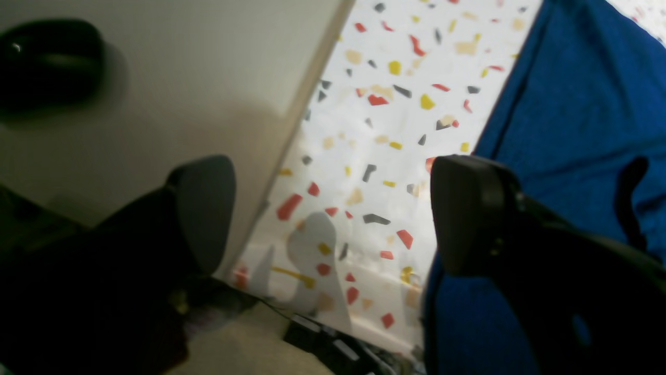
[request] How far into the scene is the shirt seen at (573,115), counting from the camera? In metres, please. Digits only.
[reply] 0.23
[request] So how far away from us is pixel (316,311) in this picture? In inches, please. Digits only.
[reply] 7
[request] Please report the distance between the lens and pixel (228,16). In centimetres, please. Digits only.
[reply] 22
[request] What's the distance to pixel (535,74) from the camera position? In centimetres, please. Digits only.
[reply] 23
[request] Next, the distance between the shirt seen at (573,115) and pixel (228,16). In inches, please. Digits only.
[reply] 11
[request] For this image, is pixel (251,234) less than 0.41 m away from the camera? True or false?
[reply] true
